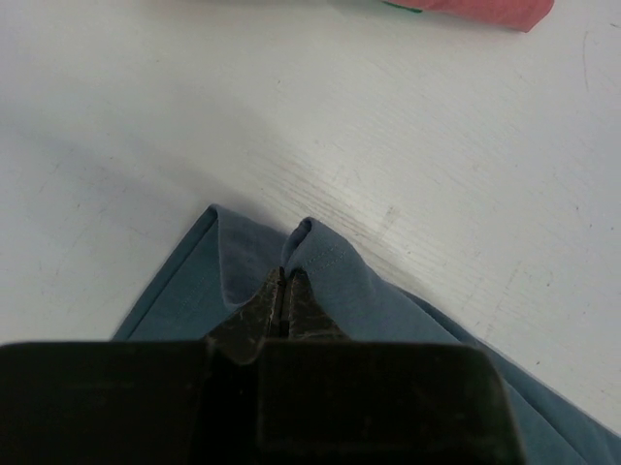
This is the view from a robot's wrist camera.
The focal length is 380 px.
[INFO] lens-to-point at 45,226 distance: 0.22 meters.
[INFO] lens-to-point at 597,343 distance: 0.30 meters.
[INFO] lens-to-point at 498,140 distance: 0.26 meters.
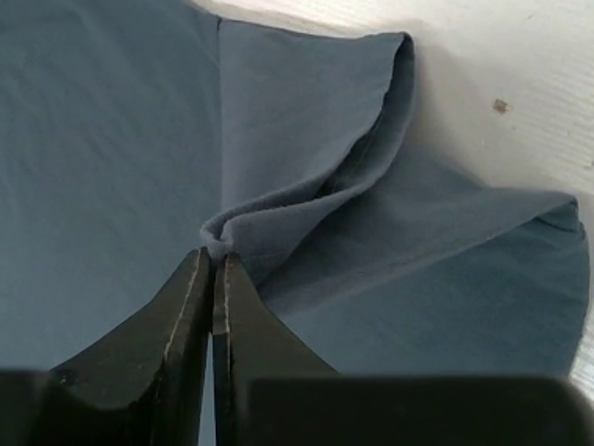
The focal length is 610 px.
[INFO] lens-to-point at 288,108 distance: 0.31 meters.
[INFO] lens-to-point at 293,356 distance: 0.08 meters.
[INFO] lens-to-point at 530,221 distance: 0.26 meters.
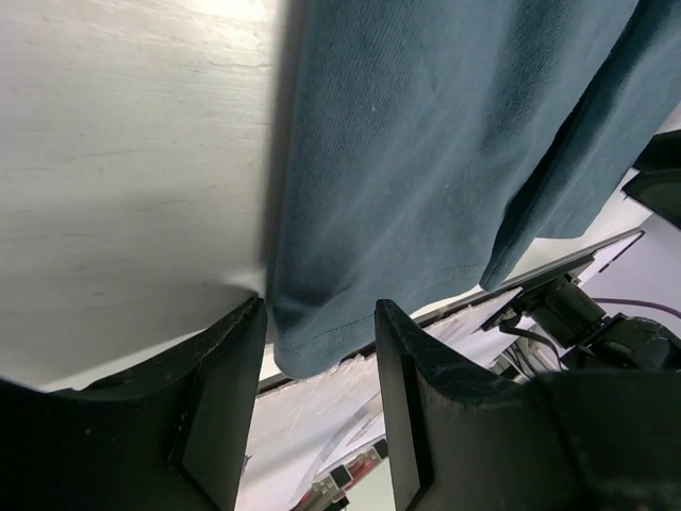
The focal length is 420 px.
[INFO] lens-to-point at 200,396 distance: 0.08 meters.
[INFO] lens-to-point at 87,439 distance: 0.05 meters.
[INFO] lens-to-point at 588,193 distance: 0.24 meters.
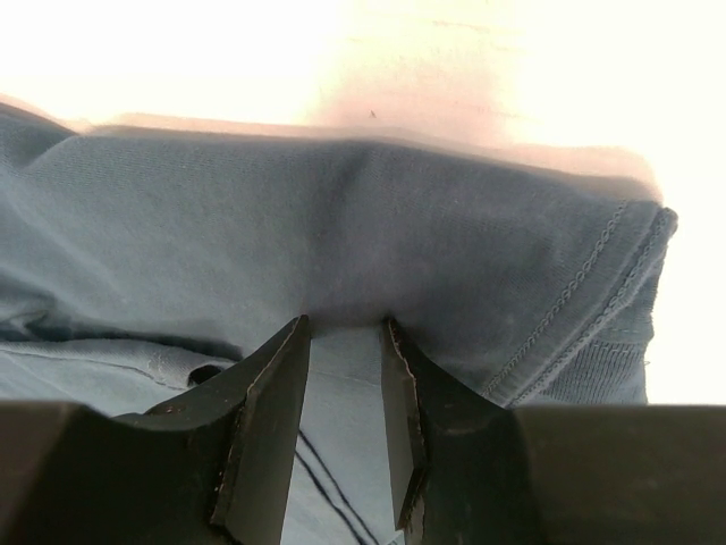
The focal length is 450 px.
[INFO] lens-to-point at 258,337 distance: 0.17 meters.
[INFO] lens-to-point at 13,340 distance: 0.20 meters.
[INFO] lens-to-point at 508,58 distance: 0.09 meters.
